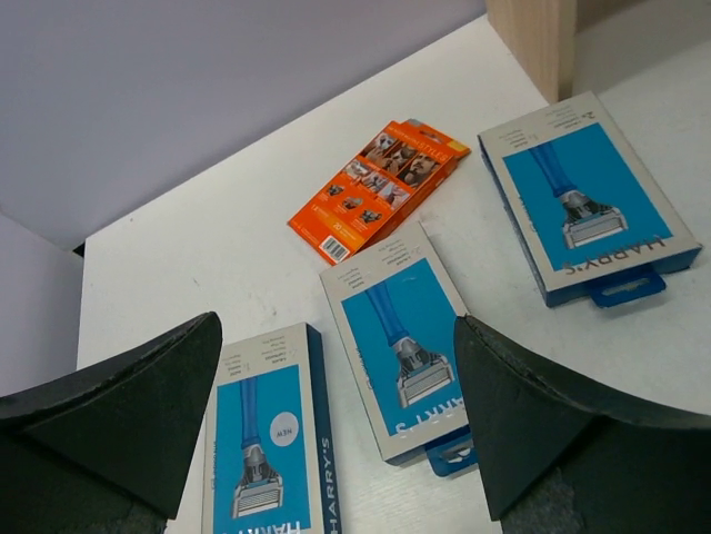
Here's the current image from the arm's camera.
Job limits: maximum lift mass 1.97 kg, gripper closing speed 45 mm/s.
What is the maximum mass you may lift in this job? 1.97 kg
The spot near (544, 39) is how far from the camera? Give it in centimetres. 41.0
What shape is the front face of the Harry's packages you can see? Rectangular
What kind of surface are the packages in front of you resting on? They are resting on a flat white surface.
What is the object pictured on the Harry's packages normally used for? It is a razor, normally used for shaving hair.
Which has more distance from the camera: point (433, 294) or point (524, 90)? point (524, 90)
